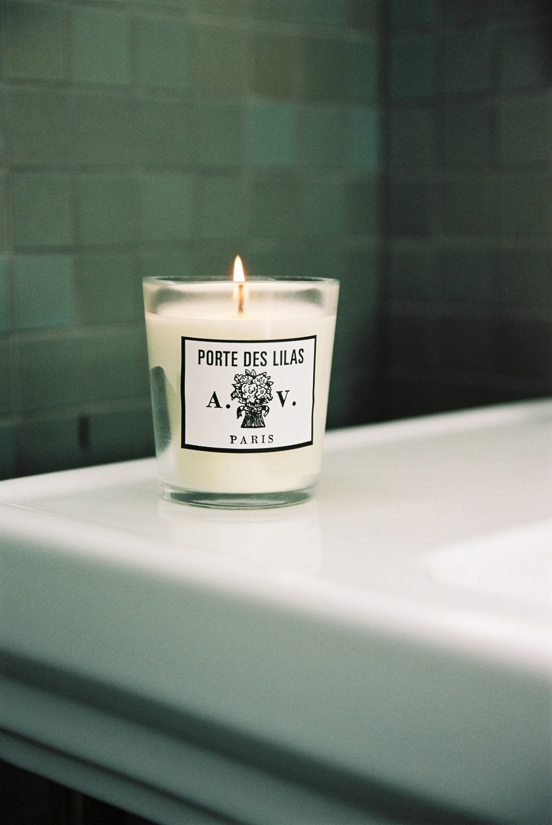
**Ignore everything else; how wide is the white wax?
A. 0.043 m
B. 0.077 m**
B.

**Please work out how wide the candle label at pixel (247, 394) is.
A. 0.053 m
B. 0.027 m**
A.

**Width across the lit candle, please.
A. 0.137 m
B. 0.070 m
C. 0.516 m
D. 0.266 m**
B.

